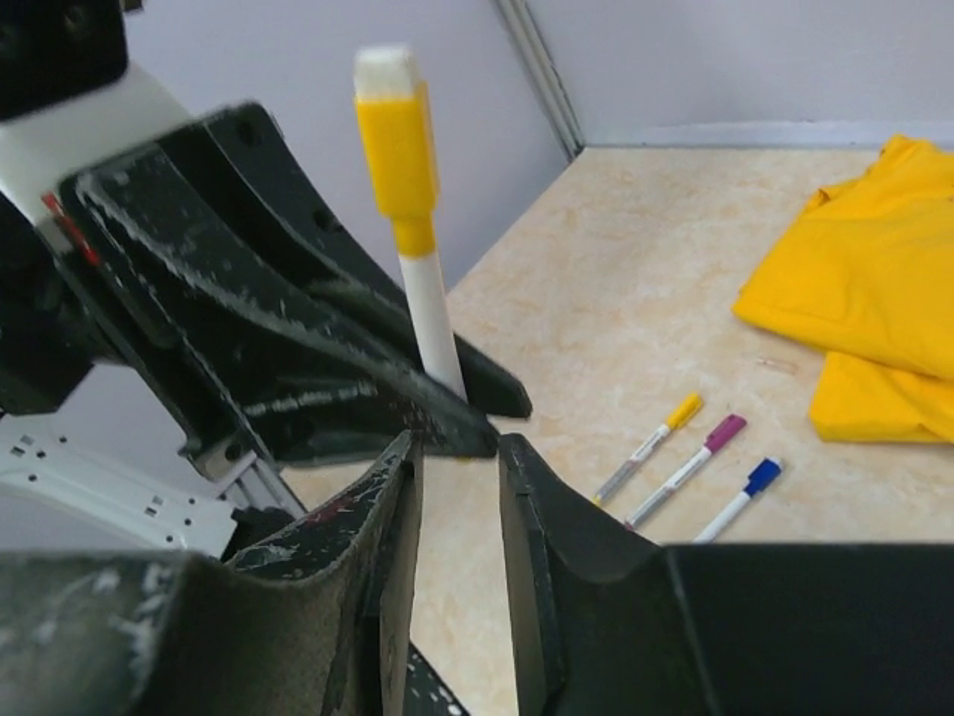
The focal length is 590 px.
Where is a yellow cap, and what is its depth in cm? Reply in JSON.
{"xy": [690, 406], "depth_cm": 53.0}
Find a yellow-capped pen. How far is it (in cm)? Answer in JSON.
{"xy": [392, 108], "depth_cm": 10.9}
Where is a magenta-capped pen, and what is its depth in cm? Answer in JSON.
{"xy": [734, 424], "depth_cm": 49.5}
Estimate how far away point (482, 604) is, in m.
0.516
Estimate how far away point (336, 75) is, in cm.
75.7
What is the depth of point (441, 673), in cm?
49.3
